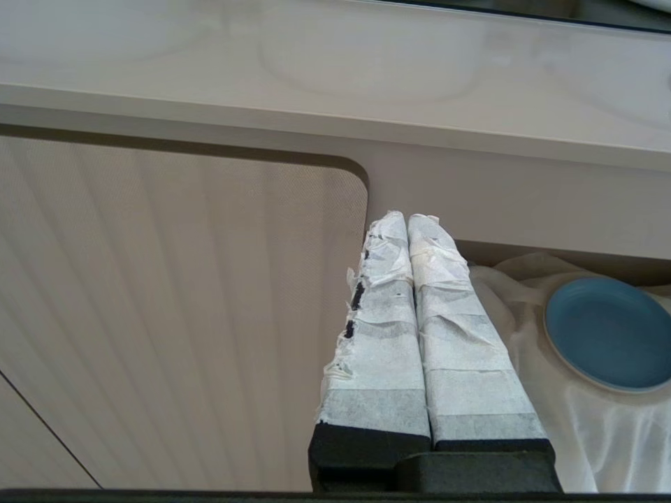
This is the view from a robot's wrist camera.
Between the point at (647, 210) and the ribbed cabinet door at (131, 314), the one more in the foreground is the point at (647, 210).
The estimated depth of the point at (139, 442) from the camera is 64.5 cm.
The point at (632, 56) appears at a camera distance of 42.0 cm.
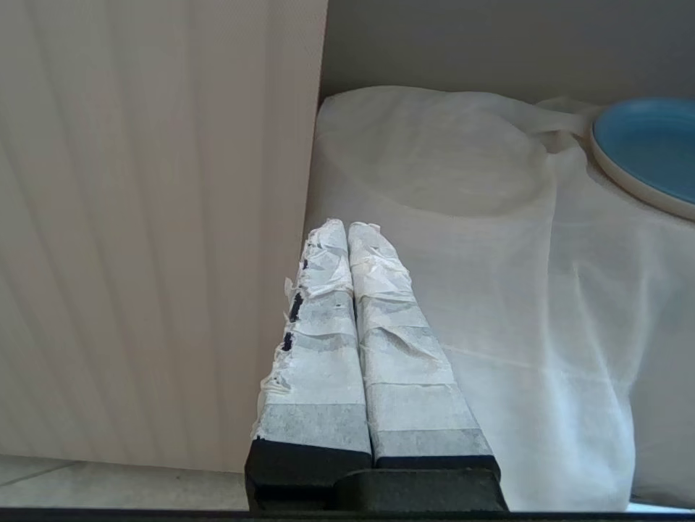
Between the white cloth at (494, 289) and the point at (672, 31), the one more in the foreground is the white cloth at (494, 289).
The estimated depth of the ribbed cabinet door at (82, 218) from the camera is 32.9 cm.
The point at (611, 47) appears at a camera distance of 62.2 cm.
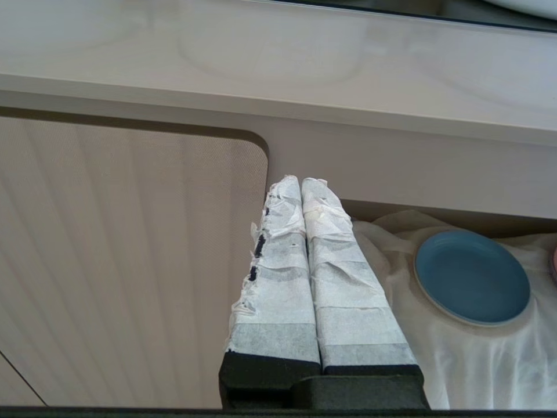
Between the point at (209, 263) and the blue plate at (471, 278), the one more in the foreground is the point at (209, 263).
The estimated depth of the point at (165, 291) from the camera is 45.3 cm.
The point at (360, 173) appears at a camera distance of 34.5 cm.
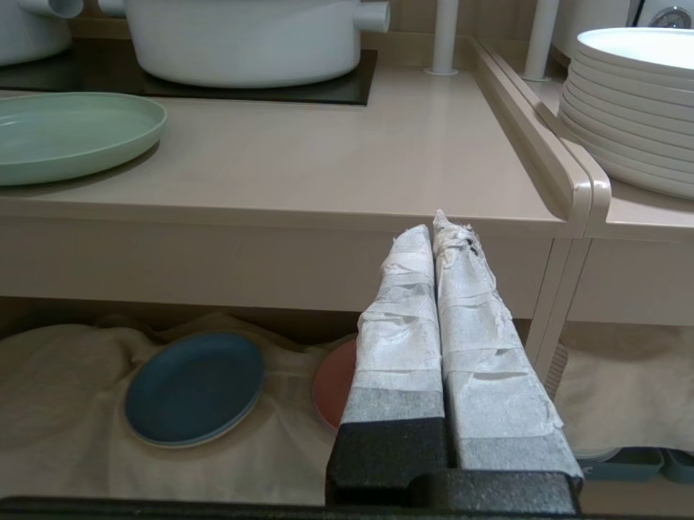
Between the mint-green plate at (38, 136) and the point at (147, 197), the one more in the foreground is the point at (147, 197).
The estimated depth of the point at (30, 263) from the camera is 37.2 cm.
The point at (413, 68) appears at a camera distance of 66.9 cm.
